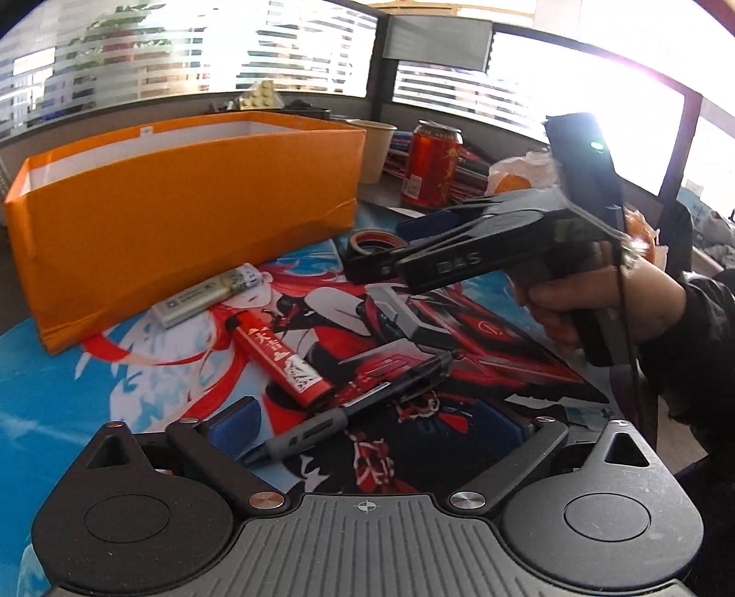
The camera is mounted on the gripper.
the grey-grip pen @ (349,413) depth (from camera)	15.9 cm
the red lighter @ (280,363) range from camera	17.4 cm
distance camera to the pale lighter @ (207,296)	21.0 cm
farther item, the spot at (205,221) vs the spot at (476,209)	The spot at (476,209)
farther target (the spot at (404,311), the spot at (161,363))	The spot at (404,311)
lens-to-spot at (596,401) distance	19.6 cm
